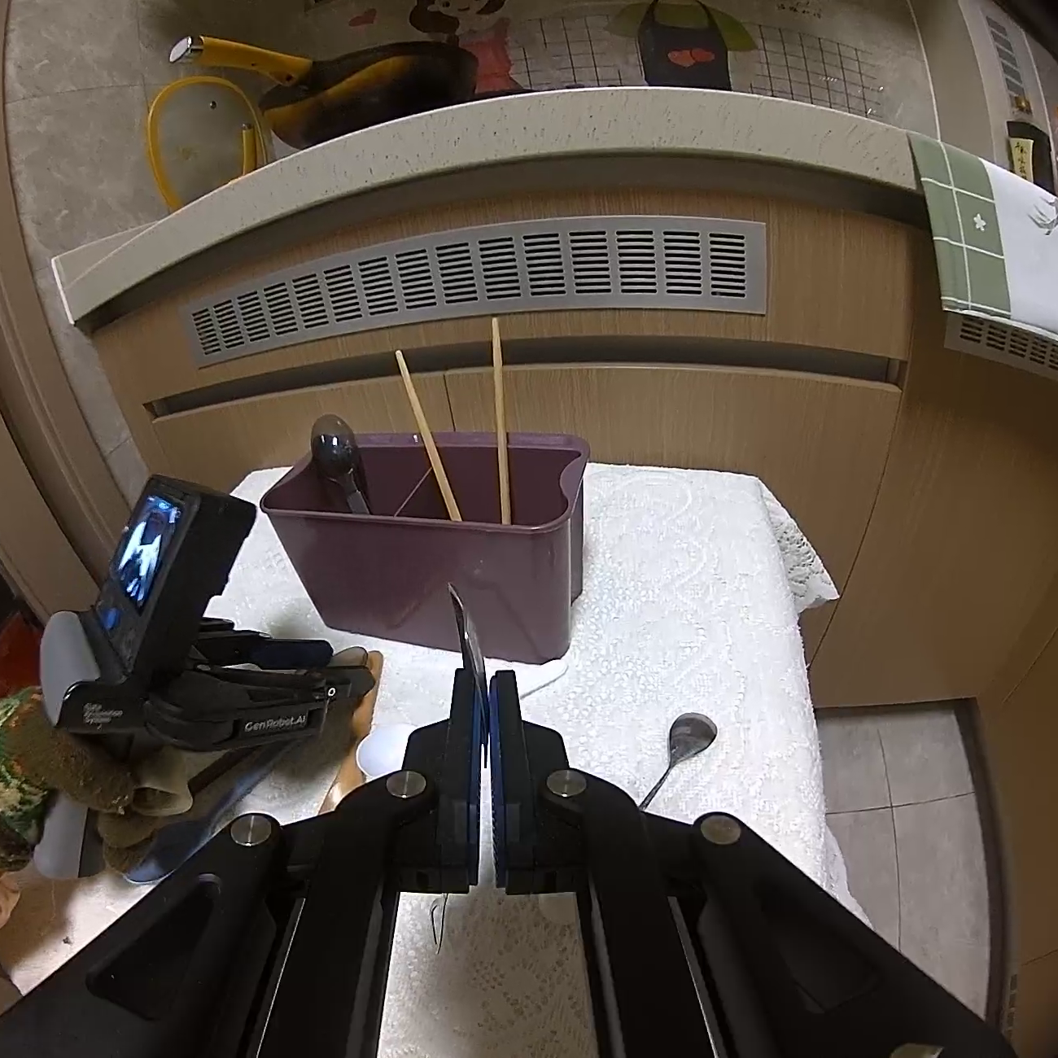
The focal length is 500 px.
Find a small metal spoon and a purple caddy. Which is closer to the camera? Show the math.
Small metal spoon: pixel (690, 733), depth ~ 23.9 cm
Purple caddy: pixel (421, 570), depth ~ 27.0 cm
Compare the depths: 23.9 < 27.0
Answer: small metal spoon
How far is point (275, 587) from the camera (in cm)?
39.0
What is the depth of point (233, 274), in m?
0.414
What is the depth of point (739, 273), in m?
0.317
